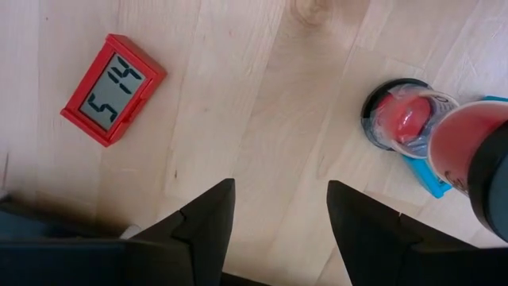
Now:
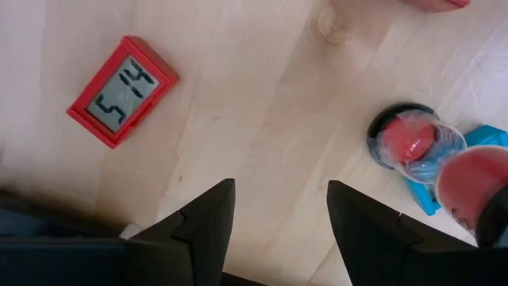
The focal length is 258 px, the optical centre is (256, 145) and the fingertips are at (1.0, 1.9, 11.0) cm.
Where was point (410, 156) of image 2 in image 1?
[404, 130]
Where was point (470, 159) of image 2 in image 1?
[461, 119]
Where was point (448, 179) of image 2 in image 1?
[437, 142]
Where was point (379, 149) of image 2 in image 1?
[374, 129]
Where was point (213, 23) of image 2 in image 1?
[195, 16]
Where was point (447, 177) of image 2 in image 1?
[437, 140]
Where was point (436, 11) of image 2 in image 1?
out of view
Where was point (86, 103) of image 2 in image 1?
[79, 103]
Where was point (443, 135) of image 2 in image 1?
[439, 106]
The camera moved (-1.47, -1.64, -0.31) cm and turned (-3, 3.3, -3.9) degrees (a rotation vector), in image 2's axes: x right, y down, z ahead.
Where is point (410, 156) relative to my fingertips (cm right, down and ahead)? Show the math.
In image 1: (404, 130)
Lens distortion: small
Without the rotation = (404, 130) rotated by (3, -3.3, 3.9) degrees = (386, 126)
Disparity in y = 126 - 156 = -30 px
Pixels from centre = 126 - 145 = -19 px
Depth = (focal length · move down - pixels from centre · move ahead) / disparity = (258 · (-1.64) - (-19) · (-0.31)) / (-30) = (-423.12 - 5.89) / (-30) = -429.01 / (-30) = 14.3 cm
Right of the camera = (x - centre x) · depth / focal length = (410 - 256) · 14.3 / 258 = 8.5 cm
Down from the camera = (y - centre y) · depth / focal length = (156 - 145) · 14.3 / 258 = 0.6 cm
From the fingertips = (right, down, depth) - fingertips = (8.5, 0.6, 14.3) - (1.0, 1.9, 11.0) = (7.5, -1.3, 3.3) cm
Between the fingers? no
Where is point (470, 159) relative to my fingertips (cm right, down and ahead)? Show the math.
In image 1: (461, 119)
Lens distortion: small
Without the rotation = (461, 119) rotated by (3, -3.3, 3.9) degrees = (440, 120)
Disparity in y = 120 - 159 = -39 px
Pixels from centre = 120 - 145 = -25 px
Depth = (focal length · move down - pixels from centre · move ahead) / disparity = (258 · (-1.64) - (-25) · (-0.31)) / (-39) = (-423.12 - 7.75) / (-39) = -430.87 / (-39) = 11.0 cm
Right of the camera ≈ 9.3 cm
Down from the camera ≈ 0.6 cm
From the fingertips = (right, down, depth) - fingertips = (9.3, 0.6, 11.0) - (1.0, 1.9, 11.0) = (8.3, -1.3, 0.0) cm
Between the fingers? no
